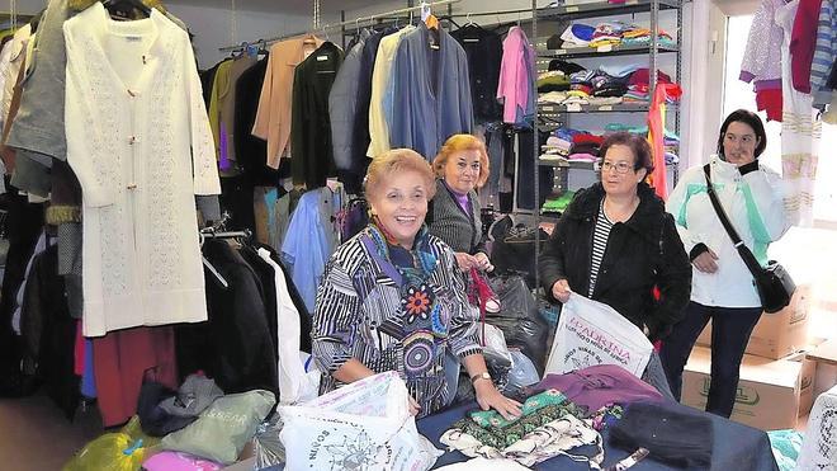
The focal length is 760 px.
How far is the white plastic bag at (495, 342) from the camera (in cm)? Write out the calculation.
Edge pixels: (485, 323), (501, 366)
Actual size: about 17.3 cm
Size in pixels = sqrt((501 - 485)^2 + (366 - 323)^2) = 46 px
Distance from the camera = focal length * actual size / size in pixels = 760 * 17.3 / 46 = 285.8 cm
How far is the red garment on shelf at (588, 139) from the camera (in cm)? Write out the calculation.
Edge pixels: (572, 136), (603, 140)
Actual size: about 19.3 cm
Size in pixels = sqrt((603 - 572)^2 + (140 - 136)^2) = 31 px
Distance from the camera = focal length * actual size / size in pixels = 760 * 19.3 / 31 = 473.2 cm
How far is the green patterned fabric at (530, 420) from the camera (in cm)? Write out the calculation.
Edge pixels: (454, 427), (584, 414)
Actual size: about 31.5 cm
Size in pixels = sqrt((584 - 454)^2 + (427 - 414)^2) = 131 px
Distance from the camera = focal length * actual size / size in pixels = 760 * 31.5 / 131 = 182.7 cm
